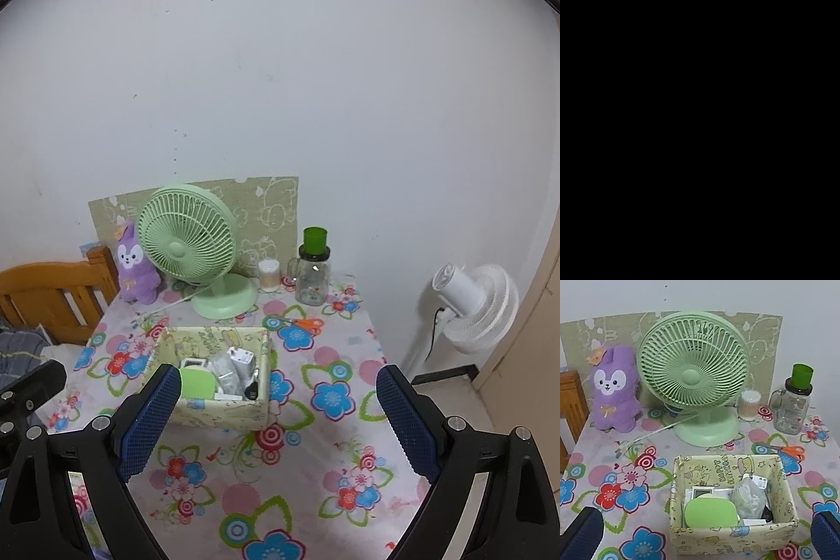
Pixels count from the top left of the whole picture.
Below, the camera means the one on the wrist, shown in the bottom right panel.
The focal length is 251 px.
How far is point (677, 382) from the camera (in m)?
0.461
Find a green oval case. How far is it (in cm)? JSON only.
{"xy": [711, 513], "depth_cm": 42.1}
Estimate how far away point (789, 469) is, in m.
0.563
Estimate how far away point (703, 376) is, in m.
0.445
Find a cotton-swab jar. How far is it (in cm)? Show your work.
Location: (750, 405)
Edges: (748, 420), (749, 390)
Apparent size = sqrt((749 - 748)^2 + (420 - 390)^2) = 30 px
Physical size: about 8.6 cm
Depth = focal length * physical size / apparent size = 251 * 8.6 / 30 = 72.0 cm
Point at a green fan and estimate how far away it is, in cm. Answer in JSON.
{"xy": [694, 373], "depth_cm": 44.0}
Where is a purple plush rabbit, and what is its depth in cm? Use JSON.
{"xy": [615, 391], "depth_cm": 59.1}
